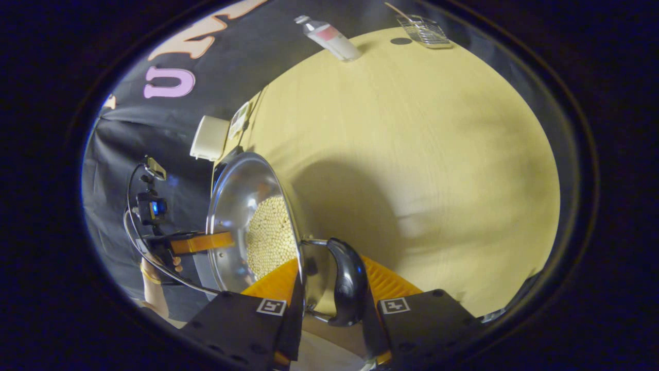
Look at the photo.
> What's the depth to point (288, 107)?
[1] 0.287 metres
[2] 0.162 metres
[3] 0.508 metres
1
> Distance between point (441, 185) and point (252, 178) please
[1] 0.248 metres
[2] 0.537 metres
1
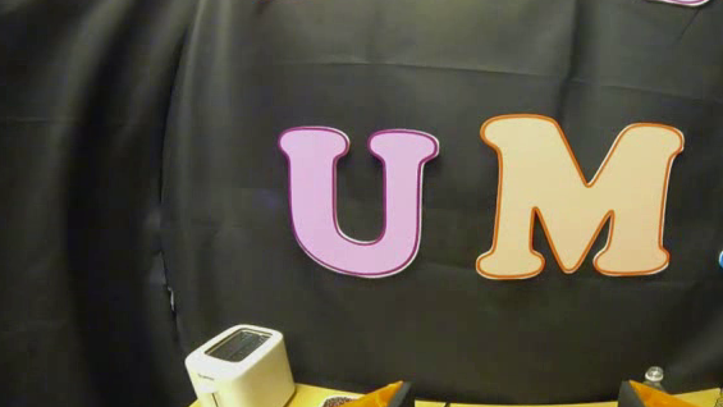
> What's the depth to point (444, 220)?
[1] 0.386 metres
[2] 0.672 metres
[3] 0.222 metres
2
> Distance between point (383, 62) and point (172, 246) please
[1] 0.997 metres
[2] 0.656 metres
2
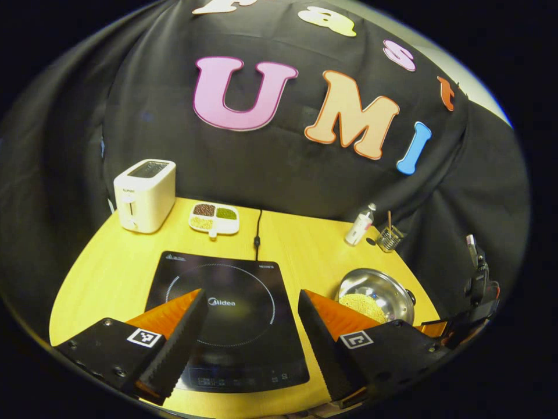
> What's the depth to point (271, 130)?
[1] 0.334 metres
[2] 0.541 metres
2
> Distance between point (374, 223) and point (135, 236) please
[1] 0.989 metres
[2] 0.498 metres
[3] 0.251 metres
1
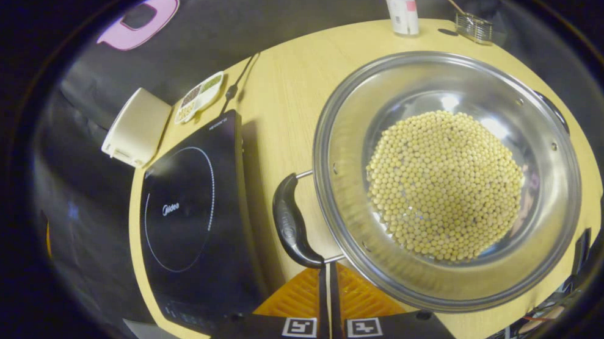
> What's the depth to point (369, 189)?
[1] 0.189 metres
[2] 0.280 metres
[3] 0.415 metres
1
> Distance between point (269, 315) and point (476, 110) please
[1] 0.151 metres
[2] 0.426 metres
[3] 0.214 metres
[4] 0.302 metres
4
